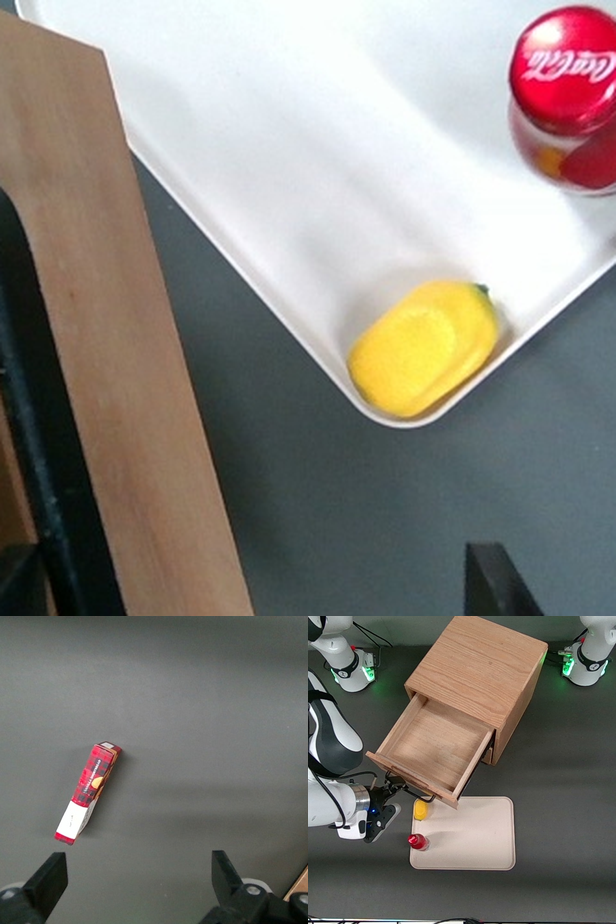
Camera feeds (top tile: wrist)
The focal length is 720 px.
* **fingertip-to-handle at column 35, row 443 displacement:** Left by 0.040 metres; up by 0.030 metres; back by 0.013 metres.
